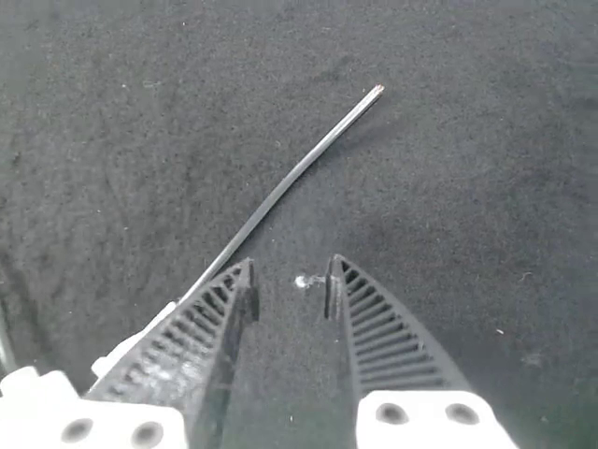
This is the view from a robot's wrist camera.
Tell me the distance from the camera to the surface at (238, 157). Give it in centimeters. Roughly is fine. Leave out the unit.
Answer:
20
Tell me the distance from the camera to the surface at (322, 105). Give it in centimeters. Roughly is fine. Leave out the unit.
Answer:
20
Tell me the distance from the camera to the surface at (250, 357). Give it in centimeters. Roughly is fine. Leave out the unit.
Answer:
17
